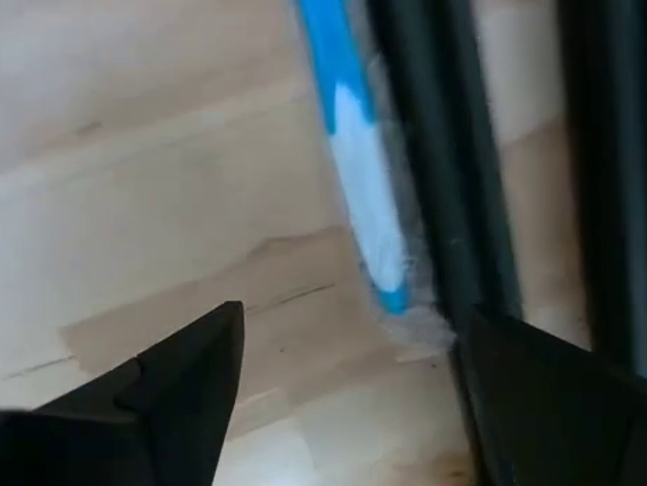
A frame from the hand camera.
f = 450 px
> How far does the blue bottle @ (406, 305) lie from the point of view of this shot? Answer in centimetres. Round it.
no blue bottle in view
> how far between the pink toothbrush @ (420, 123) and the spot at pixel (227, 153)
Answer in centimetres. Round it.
not in view
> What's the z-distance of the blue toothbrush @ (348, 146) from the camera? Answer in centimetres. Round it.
11
